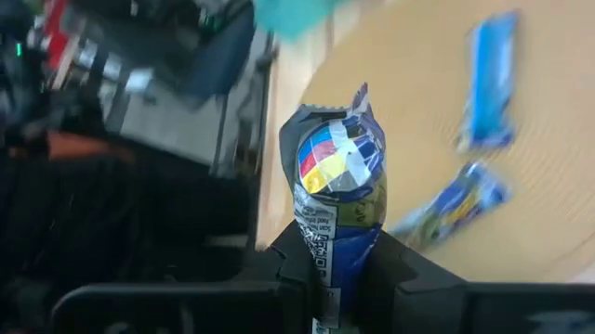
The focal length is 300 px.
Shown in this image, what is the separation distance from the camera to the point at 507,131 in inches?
9.84

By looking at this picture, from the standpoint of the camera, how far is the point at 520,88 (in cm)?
25.6

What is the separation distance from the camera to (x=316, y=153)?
65mm

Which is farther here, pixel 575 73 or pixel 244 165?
pixel 244 165

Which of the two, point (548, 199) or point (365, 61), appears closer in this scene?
point (548, 199)

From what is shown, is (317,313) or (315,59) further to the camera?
(315,59)

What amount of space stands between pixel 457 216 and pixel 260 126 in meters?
0.38

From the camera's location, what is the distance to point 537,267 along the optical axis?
212mm

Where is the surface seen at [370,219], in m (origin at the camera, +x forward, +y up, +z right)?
(0.066, -0.011, 0.016)

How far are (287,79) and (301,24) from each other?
93 mm

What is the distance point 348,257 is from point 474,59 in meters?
0.29

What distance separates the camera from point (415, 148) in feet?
0.99

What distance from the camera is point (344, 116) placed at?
0.242 ft

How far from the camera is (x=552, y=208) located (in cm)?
21.6

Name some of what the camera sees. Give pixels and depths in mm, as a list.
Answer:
- blue-white granola bar (336, 181): 62 mm

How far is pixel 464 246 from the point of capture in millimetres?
247

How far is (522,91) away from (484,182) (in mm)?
88

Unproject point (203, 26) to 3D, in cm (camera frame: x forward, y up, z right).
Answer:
(82.3, 39.2, -26.2)
